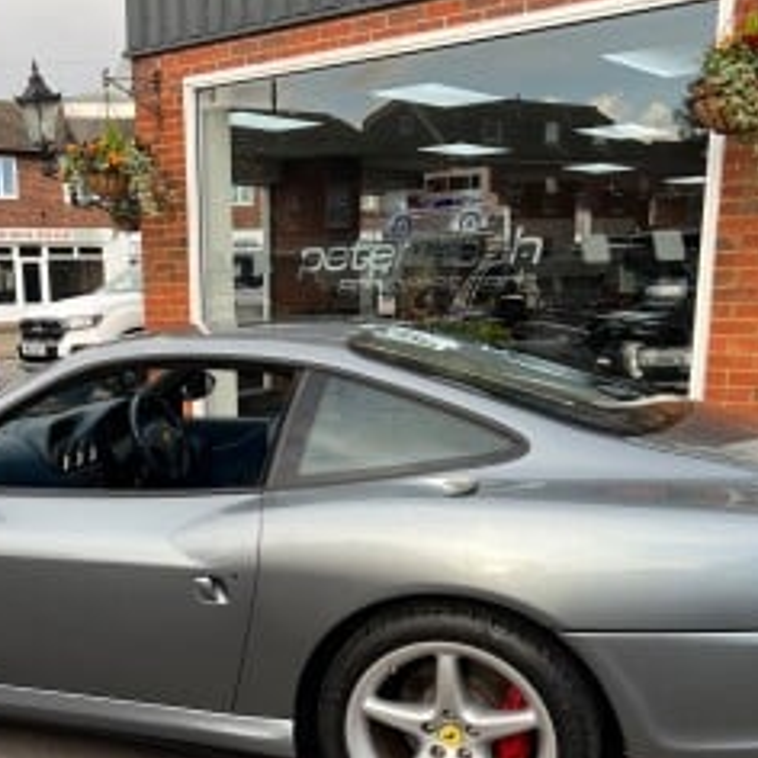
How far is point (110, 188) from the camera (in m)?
8.34
